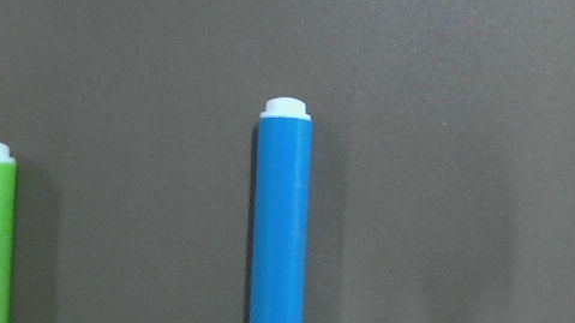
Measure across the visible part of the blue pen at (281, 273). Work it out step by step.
Real size ≈ 1.5 cm
Endpoints: (252, 272), (302, 274)
Size in the image = √((302 - 252)² + (274 - 272)²) = 50 px
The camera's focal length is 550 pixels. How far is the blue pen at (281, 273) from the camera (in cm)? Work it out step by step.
Distance from the camera = focal length × real size / size in the image = 550 × 1.5 / 50 = 16.5 cm
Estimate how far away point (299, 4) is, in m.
0.173
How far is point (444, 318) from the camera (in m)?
0.172
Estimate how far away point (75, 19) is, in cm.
17.1
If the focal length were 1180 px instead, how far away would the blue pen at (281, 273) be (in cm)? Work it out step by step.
Distance from the camera = focal length × real size / size in the image = 1180 × 1.5 / 50 = 35.4 cm
